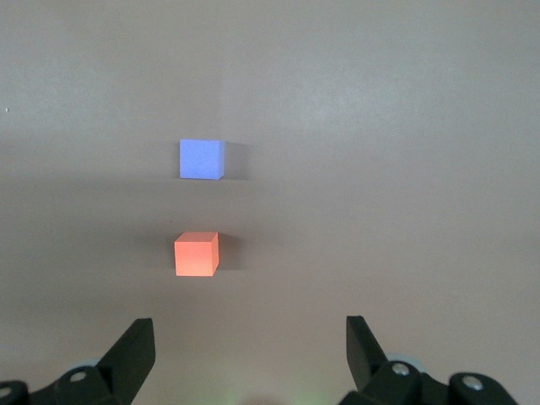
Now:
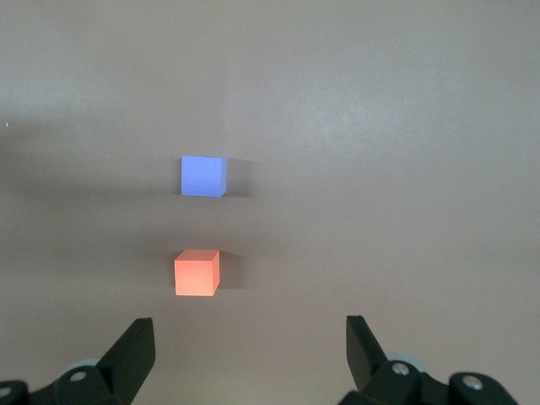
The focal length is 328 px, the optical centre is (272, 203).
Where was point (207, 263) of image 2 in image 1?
[207, 245]
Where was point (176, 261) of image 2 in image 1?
[176, 243]
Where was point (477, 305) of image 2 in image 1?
[468, 283]
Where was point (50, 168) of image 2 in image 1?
[50, 153]
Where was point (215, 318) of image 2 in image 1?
[215, 298]
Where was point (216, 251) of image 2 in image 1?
[215, 233]
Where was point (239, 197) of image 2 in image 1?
[236, 180]
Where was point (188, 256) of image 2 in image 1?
[187, 238]
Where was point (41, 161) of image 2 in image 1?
[42, 146]
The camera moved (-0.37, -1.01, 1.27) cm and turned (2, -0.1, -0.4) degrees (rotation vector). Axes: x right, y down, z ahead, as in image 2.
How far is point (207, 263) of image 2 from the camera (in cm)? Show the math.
In image 1: (207, 245)
Lens distortion: small
Without the rotation = (207, 245) rotated by (-2, 0.1, 0.4) degrees = (207, 256)
Disparity in y = 256 − 263 = -7 px, too small to triangulate
Estimated depth ≈ 52.4 cm
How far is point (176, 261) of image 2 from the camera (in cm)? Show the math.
In image 1: (176, 243)
Lens distortion: small
Without the rotation = (176, 243) rotated by (-2, 0.1, 0.4) degrees = (176, 254)
Disparity in y = 254 − 261 = -7 px, too small to triangulate
Estimated depth ≈ 52.5 cm
